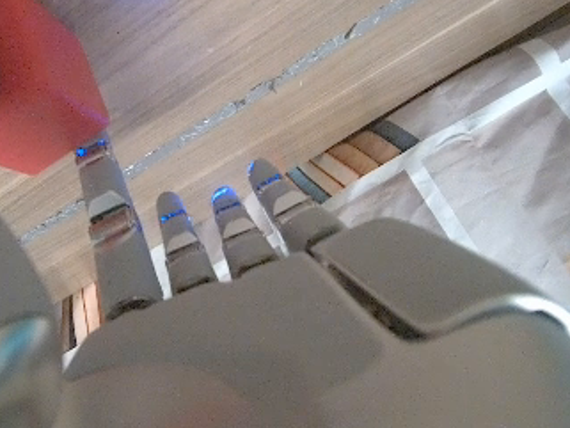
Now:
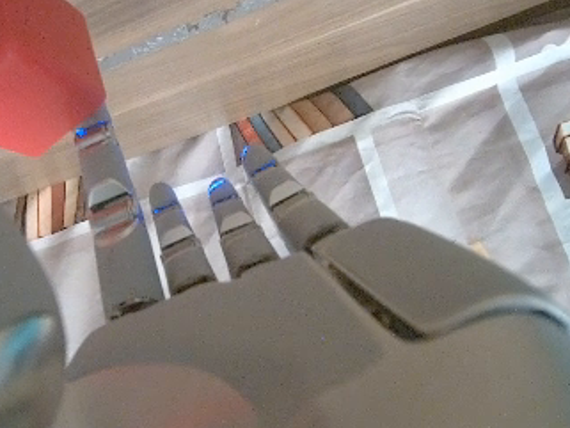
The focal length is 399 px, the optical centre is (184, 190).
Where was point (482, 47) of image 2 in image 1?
[520, 55]
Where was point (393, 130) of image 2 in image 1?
[446, 157]
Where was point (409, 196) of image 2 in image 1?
[481, 222]
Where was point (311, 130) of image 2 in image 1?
[358, 173]
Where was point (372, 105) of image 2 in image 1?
[417, 136]
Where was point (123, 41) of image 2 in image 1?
[173, 132]
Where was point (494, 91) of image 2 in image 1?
[545, 96]
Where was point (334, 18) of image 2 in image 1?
[374, 62]
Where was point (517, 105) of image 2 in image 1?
out of view
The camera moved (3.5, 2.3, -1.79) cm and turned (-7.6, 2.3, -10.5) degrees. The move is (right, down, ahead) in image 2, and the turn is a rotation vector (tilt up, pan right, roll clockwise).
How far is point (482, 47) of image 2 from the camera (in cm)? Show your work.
Same point in image 1: (520, 55)
Lens distortion: small, but non-square pixels can throw off triangulation
Depth ≈ 43.5 cm
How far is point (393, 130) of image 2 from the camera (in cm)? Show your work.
Same point in image 1: (446, 157)
Lens distortion: small
Corrected for the turn = (446, 157) rotated by (7.6, -2.3, 10.5) degrees = (433, 151)
Parallax in x = 433 - 393 = 40 px
Pixels from centre = 433 - 184 = 249 px
Depth = (focal length · move right - pixels from centre · move ahead) / parallax = (399 · 3.5 - 249 · (-1.79)) / 40 = (1396.5 - (-445.71)) / 40 = 1842.21 / 40 = 46.1 cm
